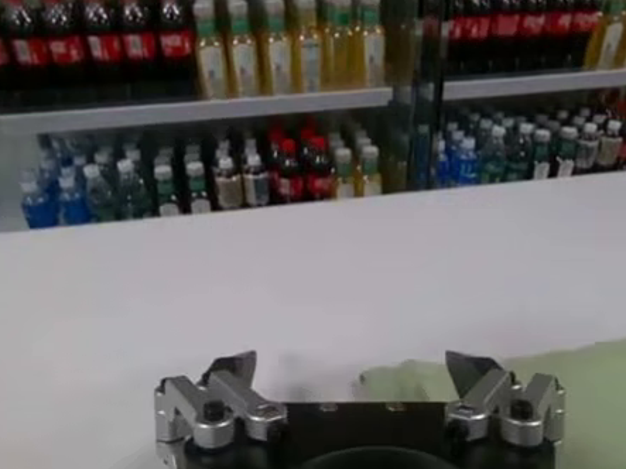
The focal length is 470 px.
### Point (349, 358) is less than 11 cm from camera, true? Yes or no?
No

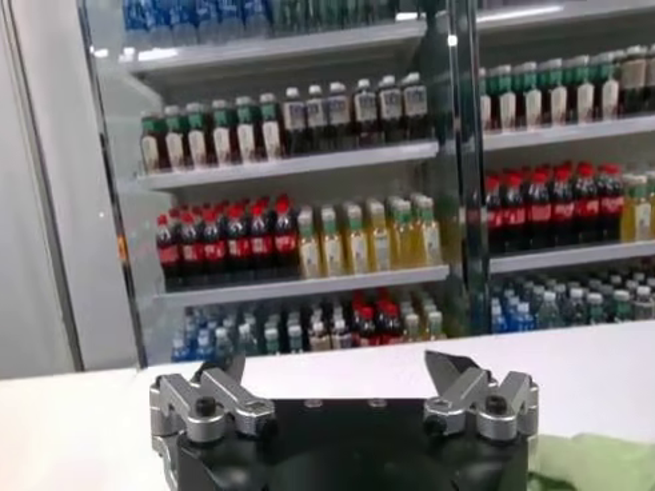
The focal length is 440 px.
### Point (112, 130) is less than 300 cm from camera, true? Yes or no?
Yes

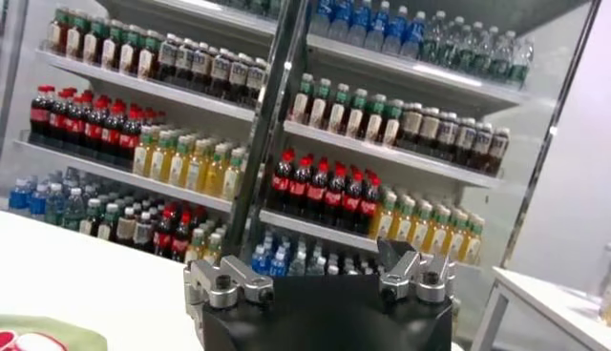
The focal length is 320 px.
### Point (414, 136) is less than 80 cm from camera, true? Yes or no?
No

